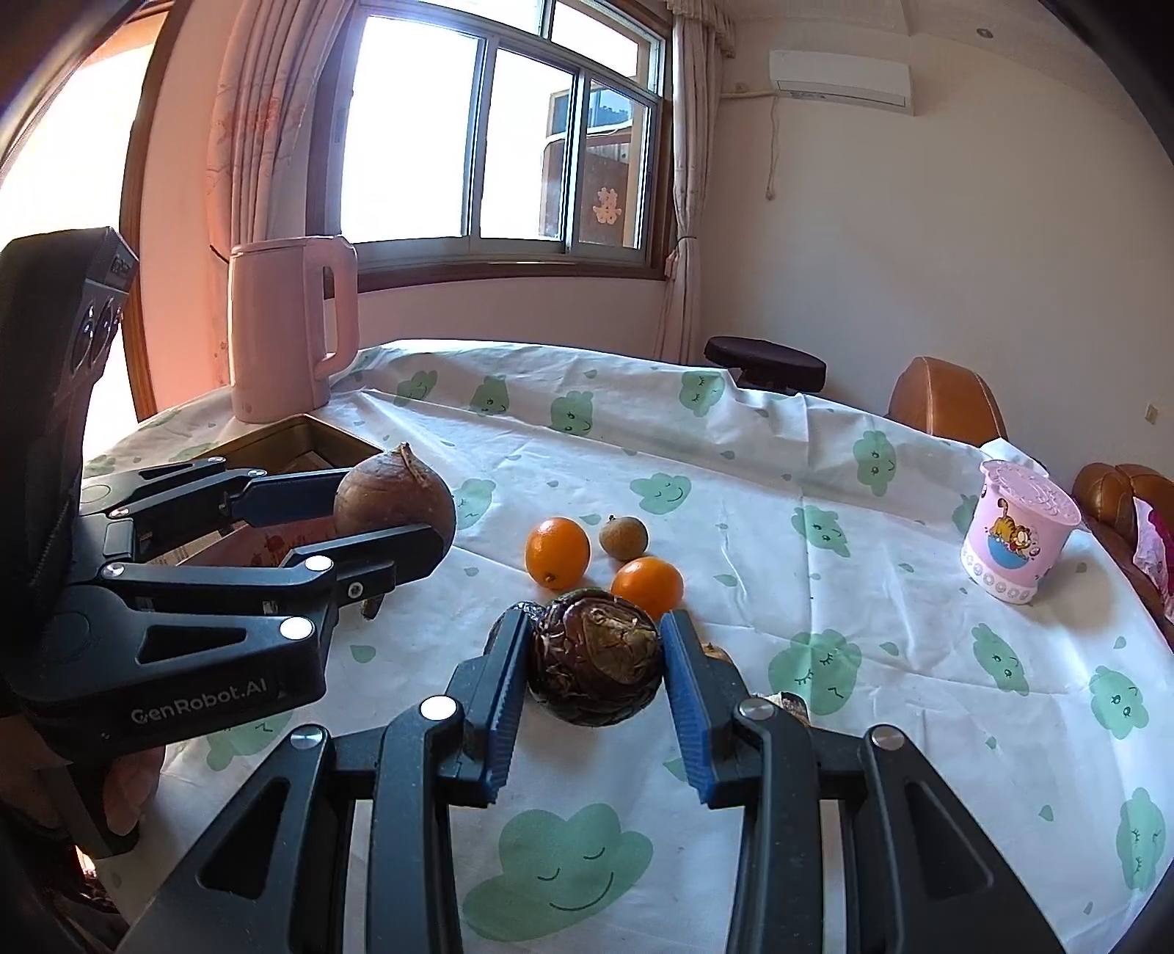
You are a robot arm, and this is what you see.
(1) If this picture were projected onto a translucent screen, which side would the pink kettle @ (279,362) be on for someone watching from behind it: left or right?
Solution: right
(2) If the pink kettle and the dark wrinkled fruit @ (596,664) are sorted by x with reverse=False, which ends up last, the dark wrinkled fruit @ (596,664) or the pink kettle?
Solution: the dark wrinkled fruit
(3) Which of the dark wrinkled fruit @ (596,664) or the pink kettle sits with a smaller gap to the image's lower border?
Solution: the dark wrinkled fruit
